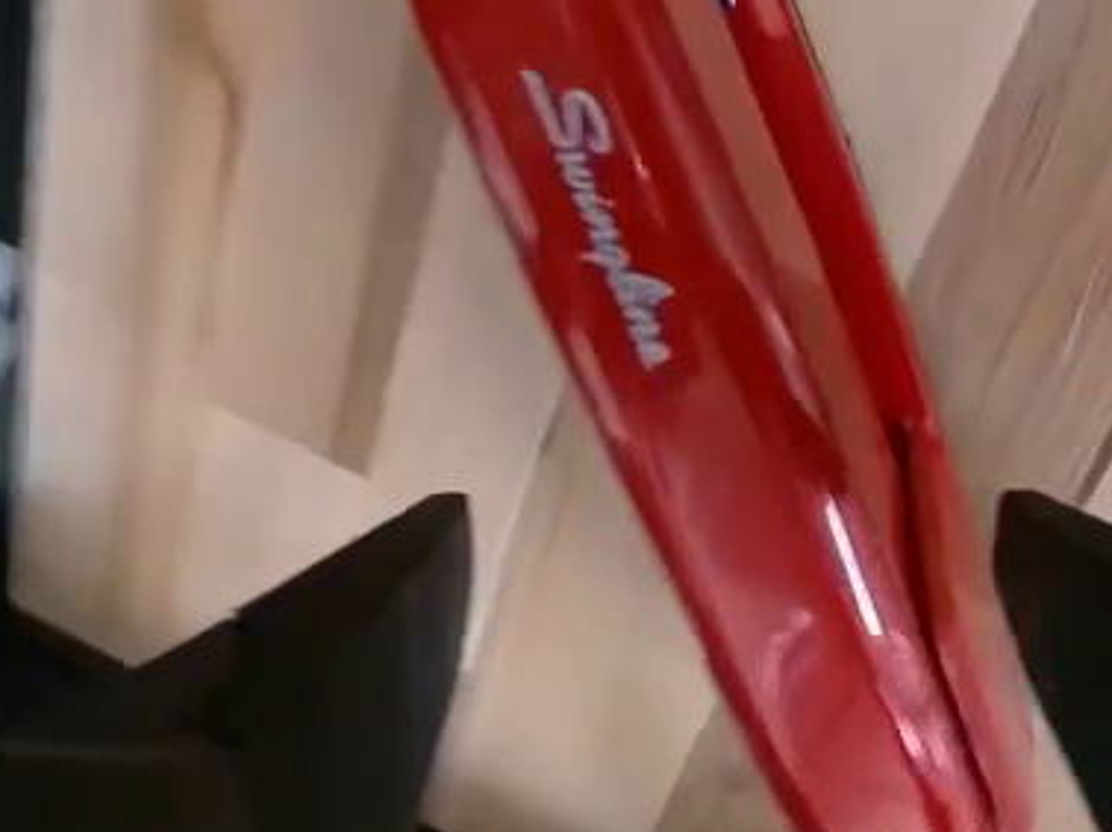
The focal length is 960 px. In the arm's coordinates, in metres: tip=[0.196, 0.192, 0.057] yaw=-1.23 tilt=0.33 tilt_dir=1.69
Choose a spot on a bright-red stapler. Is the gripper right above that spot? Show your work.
Bright-red stapler: at (701, 339)
Where the gripper would land: (763, 513)
Error right in the image ≈ -0.007 m
Error up in the image ≈ 0.022 m
Image right, in the arm's axes = (cos(yaw), sin(yaw)) = (cos(-1.23), sin(-1.23)) = (0.334, -0.942)
Image up, in the arm's axes = (-sin(yaw), cos(yaw)) = (0.942, 0.334)
Move = error right × image right + error up × image up = -0.007 × (0.334, -0.942) + 0.022 × (0.942, 0.334) = (0.018, 0.014) m
New position = tip + move = (0.196, 0.192) + (0.018, 0.014) = (0.214, 0.206) m
Distance to move = √(0.018² + 0.014²) = 0.023 m
Lined up (within 0.02 m)? 0.023 ≥ 0.02, so no
